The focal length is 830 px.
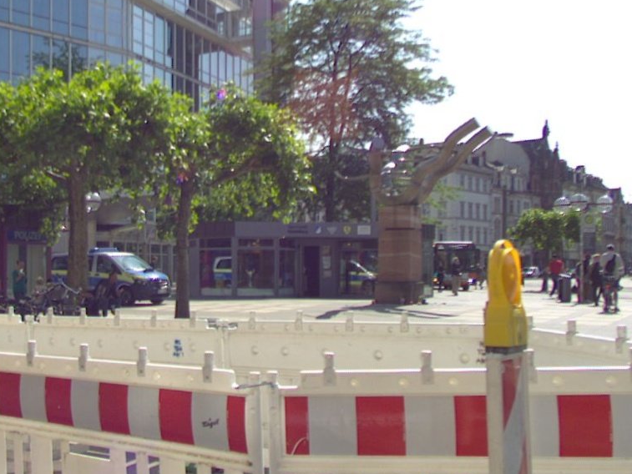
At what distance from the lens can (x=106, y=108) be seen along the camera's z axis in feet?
51.4

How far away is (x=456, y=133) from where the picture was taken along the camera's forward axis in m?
27.6

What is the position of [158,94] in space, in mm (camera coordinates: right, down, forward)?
(-3178, -2826, 16793)

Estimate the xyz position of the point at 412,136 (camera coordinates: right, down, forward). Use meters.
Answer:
(5.67, -5.94, 53.75)

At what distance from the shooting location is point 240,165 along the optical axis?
2285 centimetres

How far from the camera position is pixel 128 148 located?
16632mm

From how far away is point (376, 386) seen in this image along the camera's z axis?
6107mm

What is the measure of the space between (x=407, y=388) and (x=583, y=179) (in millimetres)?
28167

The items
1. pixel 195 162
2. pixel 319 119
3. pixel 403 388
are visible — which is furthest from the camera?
pixel 319 119

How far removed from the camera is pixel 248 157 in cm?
2203

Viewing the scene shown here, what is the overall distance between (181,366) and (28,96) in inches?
419

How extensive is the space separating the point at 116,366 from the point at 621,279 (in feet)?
69.5

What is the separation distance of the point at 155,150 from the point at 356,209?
111 ft

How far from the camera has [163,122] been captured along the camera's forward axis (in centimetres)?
1650

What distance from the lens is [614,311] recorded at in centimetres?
2594

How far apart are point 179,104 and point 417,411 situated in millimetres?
11202

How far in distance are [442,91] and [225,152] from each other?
1493 inches

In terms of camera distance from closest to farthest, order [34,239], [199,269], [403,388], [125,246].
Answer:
[403,388] → [34,239] → [125,246] → [199,269]

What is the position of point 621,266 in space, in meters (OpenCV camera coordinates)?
(8.25, 0.83, 25.72)

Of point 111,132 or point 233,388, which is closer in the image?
point 233,388

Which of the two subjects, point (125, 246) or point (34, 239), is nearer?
point (34, 239)

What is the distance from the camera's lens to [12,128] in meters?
15.1

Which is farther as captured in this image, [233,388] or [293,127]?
[293,127]
